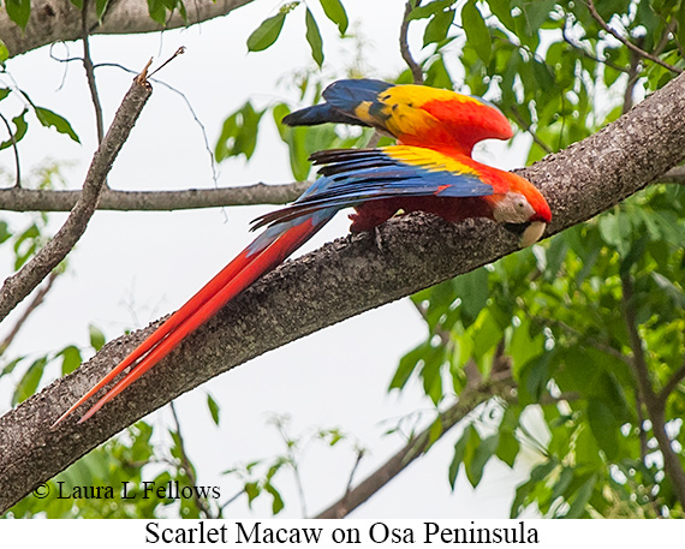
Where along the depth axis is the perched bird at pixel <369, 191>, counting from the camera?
1.61 m
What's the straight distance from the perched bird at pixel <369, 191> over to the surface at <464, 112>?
0.24 m
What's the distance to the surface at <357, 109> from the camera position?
1.80 m
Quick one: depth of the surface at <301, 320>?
1.70 m
